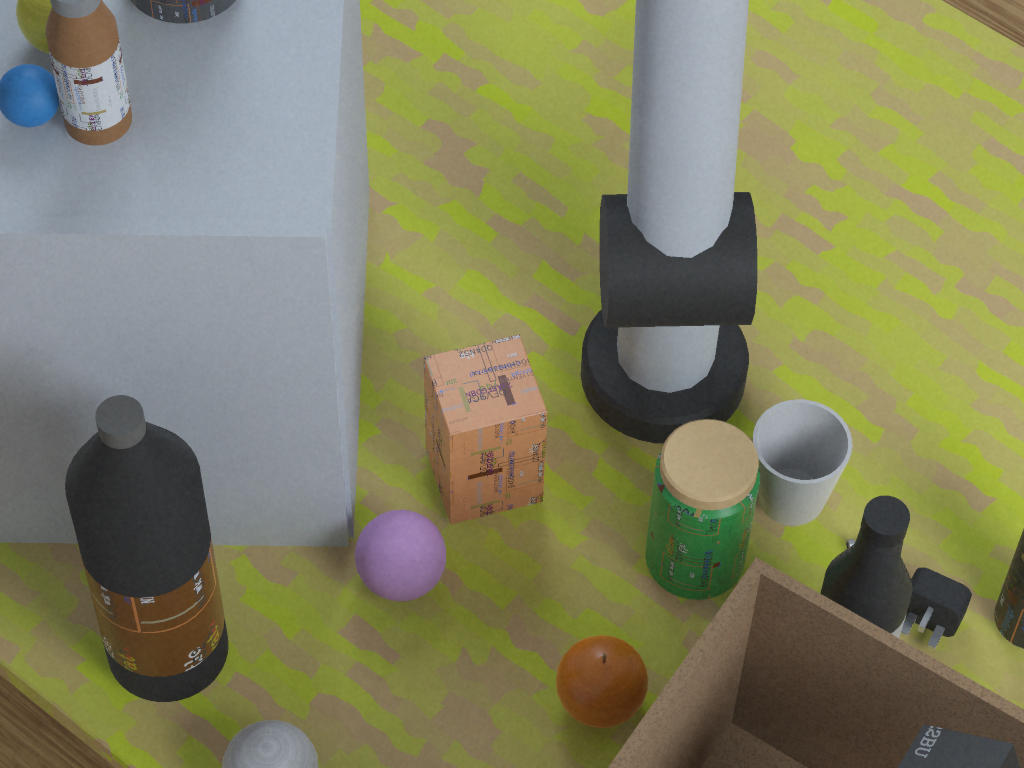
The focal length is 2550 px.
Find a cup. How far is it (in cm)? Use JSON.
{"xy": [799, 459], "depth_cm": 192.6}
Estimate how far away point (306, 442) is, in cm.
177.6
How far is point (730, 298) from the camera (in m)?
1.820
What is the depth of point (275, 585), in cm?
187.7
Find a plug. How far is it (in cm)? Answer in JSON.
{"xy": [936, 605], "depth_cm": 183.4}
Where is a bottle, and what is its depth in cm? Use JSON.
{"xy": [148, 554], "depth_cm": 164.9}
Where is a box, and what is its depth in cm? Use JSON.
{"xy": [485, 428], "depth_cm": 181.0}
